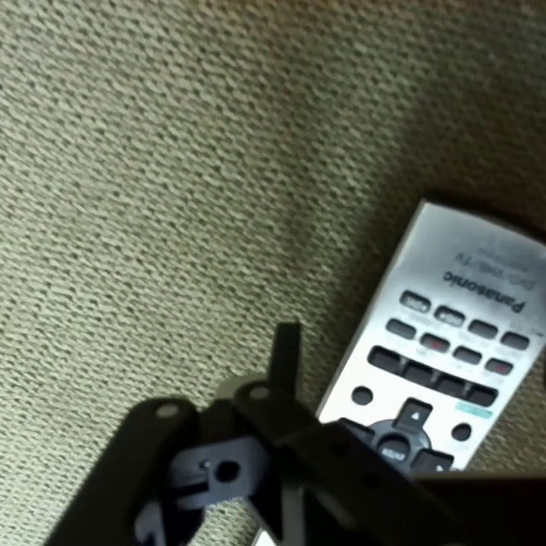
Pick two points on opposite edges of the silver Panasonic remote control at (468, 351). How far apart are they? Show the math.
Physical size ≈ 4.9 cm
Edge pixels: (370, 303), (523, 379)
Size in the image = √((523 − 370)² + (379 − 303)²) = 171 px
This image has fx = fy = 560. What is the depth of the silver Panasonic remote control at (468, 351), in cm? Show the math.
Depth = focal length × physical size ÷ size in the image = 560 × 4.9 ÷ 171 = 16.0 cm
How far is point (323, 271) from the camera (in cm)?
17.0
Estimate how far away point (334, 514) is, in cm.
8.5
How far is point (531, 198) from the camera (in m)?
0.16
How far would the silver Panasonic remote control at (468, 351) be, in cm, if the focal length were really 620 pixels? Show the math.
Depth = focal length × physical size ÷ size in the image = 620 × 4.9 ÷ 171 = 17.8 cm
